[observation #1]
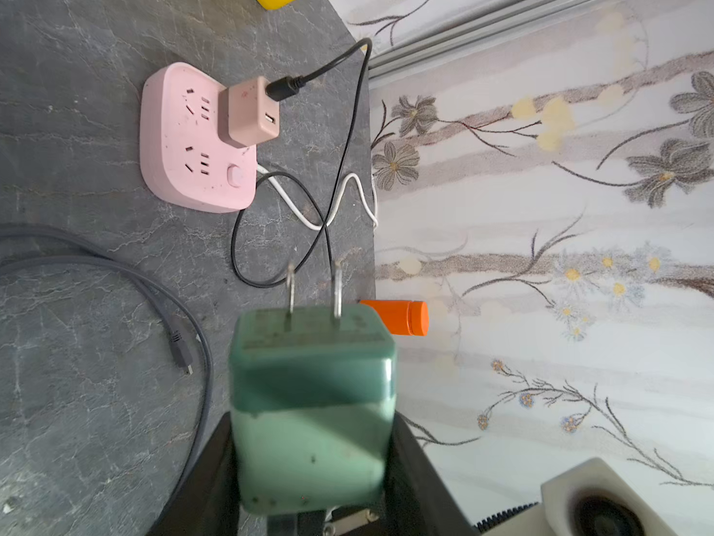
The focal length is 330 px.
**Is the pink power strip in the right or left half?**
left

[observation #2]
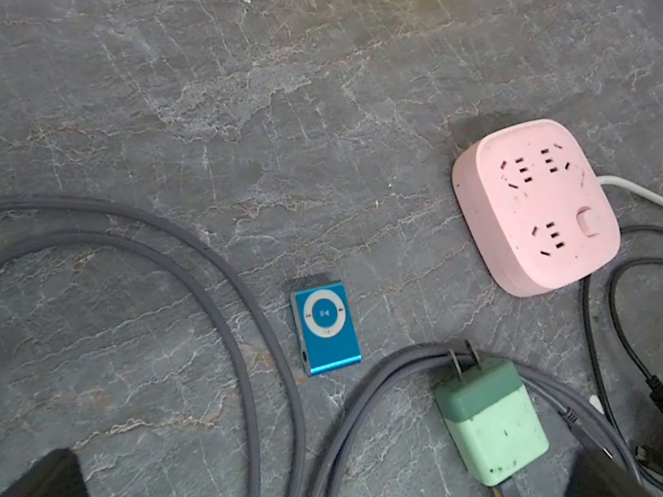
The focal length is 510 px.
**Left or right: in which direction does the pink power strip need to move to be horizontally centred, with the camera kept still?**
left

